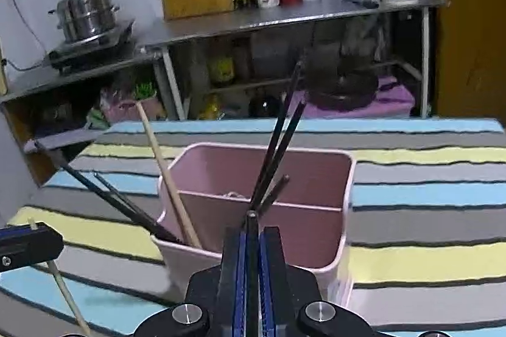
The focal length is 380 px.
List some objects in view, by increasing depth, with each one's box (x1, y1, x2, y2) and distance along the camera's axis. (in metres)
pink plastic container: [153, 143, 354, 301], 0.336 m
black frying pan: [308, 72, 395, 112], 1.448 m

